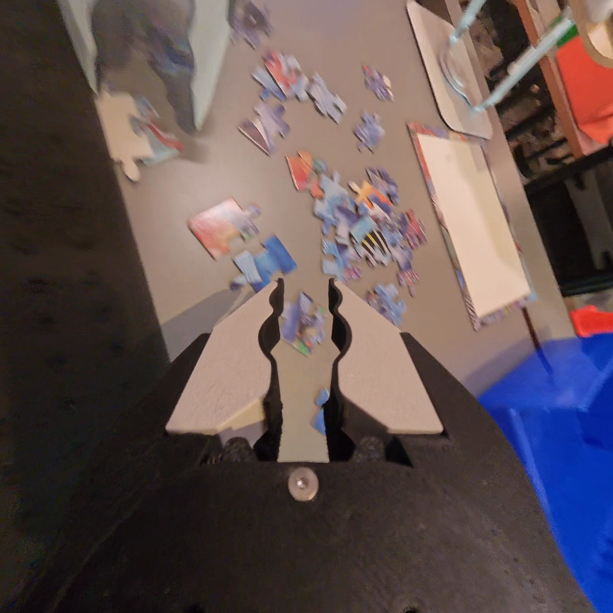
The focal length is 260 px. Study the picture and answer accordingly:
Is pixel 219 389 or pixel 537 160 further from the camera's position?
pixel 537 160

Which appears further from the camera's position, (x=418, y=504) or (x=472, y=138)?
(x=472, y=138)

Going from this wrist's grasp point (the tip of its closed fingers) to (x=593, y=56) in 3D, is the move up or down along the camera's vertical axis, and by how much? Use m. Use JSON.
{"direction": "up", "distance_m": 0.276}

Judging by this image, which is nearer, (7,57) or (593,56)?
(7,57)

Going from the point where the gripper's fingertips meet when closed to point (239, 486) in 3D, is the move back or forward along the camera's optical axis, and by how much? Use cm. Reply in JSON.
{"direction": "back", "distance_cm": 10.4}

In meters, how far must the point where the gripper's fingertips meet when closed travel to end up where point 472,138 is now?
0.498

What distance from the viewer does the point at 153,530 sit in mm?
43

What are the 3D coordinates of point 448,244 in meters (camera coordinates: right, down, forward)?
(0.194, -0.084, 0.351)

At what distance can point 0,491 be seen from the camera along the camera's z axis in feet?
0.377

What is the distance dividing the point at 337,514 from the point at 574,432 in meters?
0.593

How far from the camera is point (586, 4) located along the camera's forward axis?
0.289m

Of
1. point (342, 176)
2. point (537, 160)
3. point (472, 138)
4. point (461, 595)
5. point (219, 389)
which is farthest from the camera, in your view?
point (537, 160)

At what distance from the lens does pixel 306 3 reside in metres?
0.304

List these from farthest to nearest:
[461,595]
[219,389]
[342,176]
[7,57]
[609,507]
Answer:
[609,507] > [342,176] > [7,57] > [219,389] > [461,595]

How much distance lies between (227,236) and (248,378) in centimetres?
16.0

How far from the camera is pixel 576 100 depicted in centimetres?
115.4

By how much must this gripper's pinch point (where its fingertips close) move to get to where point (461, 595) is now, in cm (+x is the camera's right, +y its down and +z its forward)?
(2.2, 5.7, -11.5)

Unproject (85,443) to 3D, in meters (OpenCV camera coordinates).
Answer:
(-0.113, 0.070, 0.131)

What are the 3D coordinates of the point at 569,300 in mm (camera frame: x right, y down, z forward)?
(2632, -56, 2575)

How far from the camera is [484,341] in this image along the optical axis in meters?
0.352

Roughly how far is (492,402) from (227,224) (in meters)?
0.333

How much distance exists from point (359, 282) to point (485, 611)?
0.242m

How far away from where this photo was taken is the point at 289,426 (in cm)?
20.3

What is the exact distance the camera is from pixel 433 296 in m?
0.318

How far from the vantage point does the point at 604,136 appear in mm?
1222

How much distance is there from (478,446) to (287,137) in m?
0.286

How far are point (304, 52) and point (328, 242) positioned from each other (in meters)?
0.225
